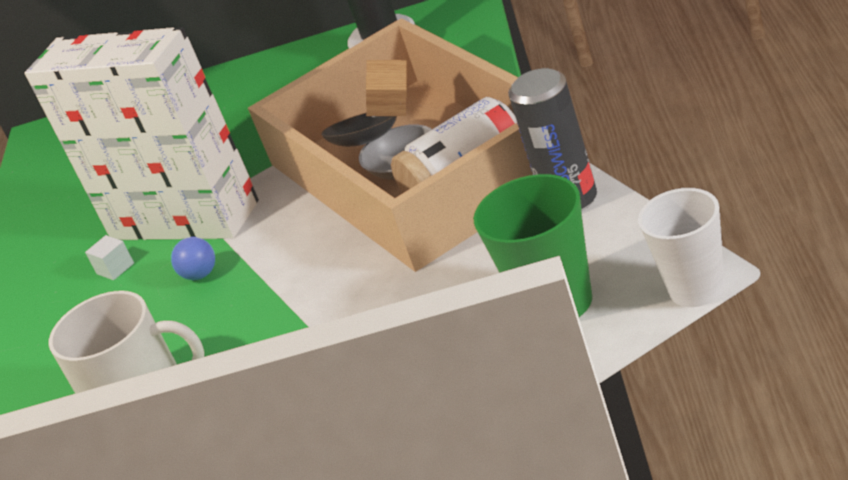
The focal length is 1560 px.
Measured along its longest side, the cup located at (689, 253) is about 0.10 meters.
To fit around the ball, the fingers should spread 0.04 meters.
The span of the cup located at (689, 253) from edge to edge is 0.06 meters.
